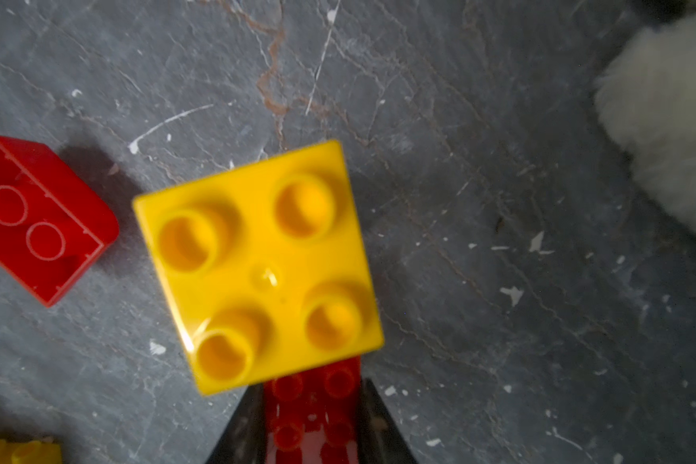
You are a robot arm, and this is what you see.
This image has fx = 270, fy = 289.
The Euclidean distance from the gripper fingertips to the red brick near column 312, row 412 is 1.4 cm.
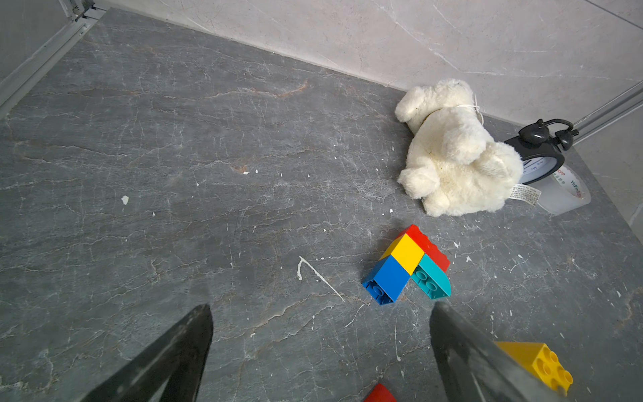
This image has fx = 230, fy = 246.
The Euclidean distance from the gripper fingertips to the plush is 26.2 cm.
